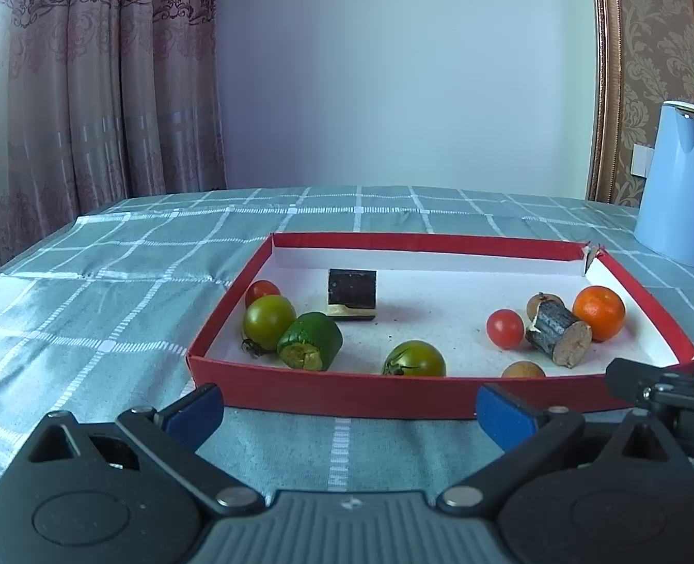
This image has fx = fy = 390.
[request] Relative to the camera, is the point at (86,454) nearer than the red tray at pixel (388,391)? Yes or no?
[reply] Yes
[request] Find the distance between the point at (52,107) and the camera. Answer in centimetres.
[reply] About 63.7 centimetres
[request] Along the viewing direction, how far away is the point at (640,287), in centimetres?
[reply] About 25.2 centimetres
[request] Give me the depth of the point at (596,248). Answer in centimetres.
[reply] About 32.3 centimetres
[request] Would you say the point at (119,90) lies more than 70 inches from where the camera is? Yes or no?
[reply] No
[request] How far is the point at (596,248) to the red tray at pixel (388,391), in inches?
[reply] About 11.1 inches
